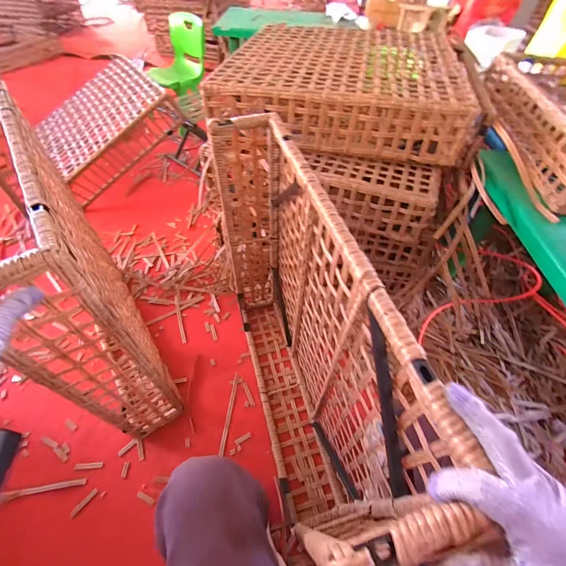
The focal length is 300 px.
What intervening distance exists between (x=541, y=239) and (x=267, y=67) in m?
0.76

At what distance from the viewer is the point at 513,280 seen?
1.20m

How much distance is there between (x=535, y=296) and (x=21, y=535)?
1.60 m

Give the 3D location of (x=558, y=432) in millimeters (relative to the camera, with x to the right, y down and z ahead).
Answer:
(763, 413, 817)

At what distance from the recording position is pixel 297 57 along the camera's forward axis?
32.62 inches

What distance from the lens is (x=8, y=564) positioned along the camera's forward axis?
59.9 cm

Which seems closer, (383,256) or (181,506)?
(181,506)

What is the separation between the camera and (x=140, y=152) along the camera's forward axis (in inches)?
49.98

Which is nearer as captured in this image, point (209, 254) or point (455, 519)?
point (455, 519)

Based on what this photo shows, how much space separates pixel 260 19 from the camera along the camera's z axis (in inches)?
71.78

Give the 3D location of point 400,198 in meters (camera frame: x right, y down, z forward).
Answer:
(0.279, -0.202, 0.702)

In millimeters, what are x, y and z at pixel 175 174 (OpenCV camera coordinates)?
(-549, -557, 1511)

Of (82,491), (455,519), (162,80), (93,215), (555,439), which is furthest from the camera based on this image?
(162,80)

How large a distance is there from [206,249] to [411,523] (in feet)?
3.58

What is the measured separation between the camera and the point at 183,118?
136.1 centimetres

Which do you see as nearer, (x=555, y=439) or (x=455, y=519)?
(x=455, y=519)

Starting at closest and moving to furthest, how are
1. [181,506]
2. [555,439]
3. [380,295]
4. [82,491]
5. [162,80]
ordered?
1. [380,295]
2. [181,506]
3. [82,491]
4. [555,439]
5. [162,80]

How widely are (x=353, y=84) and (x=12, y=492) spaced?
123.3cm

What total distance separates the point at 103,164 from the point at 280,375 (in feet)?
3.71

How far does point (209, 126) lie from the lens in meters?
0.53

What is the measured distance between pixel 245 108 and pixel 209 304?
617 mm

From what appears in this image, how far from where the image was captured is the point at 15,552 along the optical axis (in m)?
0.61

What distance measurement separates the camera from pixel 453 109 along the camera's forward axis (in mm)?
633
